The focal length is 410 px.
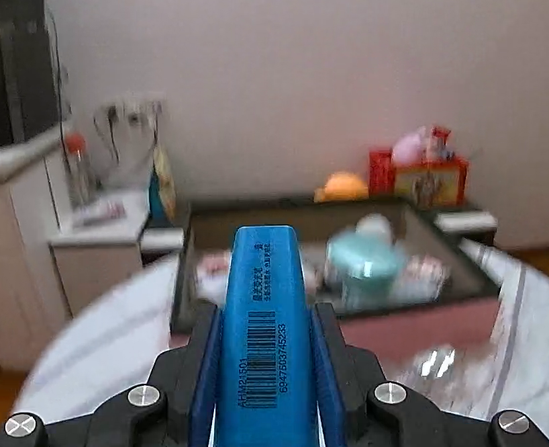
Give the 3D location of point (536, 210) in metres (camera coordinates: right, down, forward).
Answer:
(1.254, -0.053, 1.693)

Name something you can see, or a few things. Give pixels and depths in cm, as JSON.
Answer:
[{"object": "blue highlighter marker", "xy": [265, 371], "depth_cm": 9.4}, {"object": "black tray", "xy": [466, 270], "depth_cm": 36.8}, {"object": "teal container", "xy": [363, 267], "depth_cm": 33.9}]

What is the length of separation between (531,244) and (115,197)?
1.887 meters

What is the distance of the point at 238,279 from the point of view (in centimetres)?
11.8

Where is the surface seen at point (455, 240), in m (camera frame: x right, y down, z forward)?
(0.184, 0.018, 0.394)

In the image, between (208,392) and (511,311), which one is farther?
(511,311)

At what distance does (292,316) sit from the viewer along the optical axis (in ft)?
0.353

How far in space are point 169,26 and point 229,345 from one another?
1.413 meters

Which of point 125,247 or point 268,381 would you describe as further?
point 125,247

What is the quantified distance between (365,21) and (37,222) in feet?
4.181

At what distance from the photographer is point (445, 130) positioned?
1482mm

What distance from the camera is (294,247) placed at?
0.432 feet

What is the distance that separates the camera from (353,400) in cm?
7.3

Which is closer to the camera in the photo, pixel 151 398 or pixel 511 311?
pixel 151 398

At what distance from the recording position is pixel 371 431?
7.0 cm

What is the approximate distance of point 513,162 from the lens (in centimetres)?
158.7

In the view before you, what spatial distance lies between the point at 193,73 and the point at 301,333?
1388 millimetres

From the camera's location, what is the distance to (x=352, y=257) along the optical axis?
0.345m
